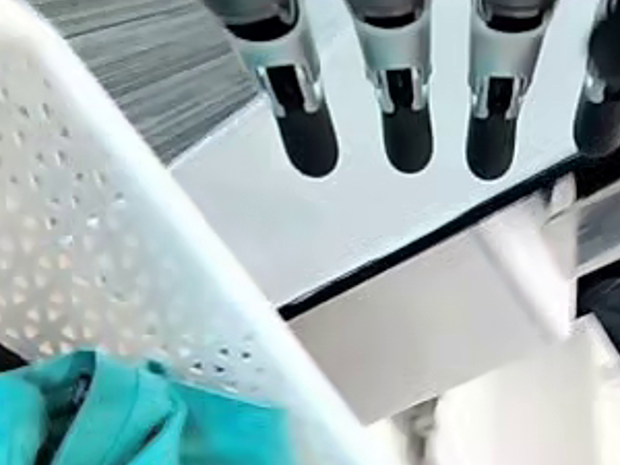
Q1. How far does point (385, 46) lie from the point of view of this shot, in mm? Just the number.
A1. 145

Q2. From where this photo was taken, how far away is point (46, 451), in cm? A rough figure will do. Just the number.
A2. 23

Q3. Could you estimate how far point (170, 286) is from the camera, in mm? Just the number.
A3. 239

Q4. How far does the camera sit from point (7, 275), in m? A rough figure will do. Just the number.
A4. 0.25

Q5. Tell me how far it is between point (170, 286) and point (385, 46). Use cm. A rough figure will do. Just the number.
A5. 13

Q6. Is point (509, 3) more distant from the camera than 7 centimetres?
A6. Yes

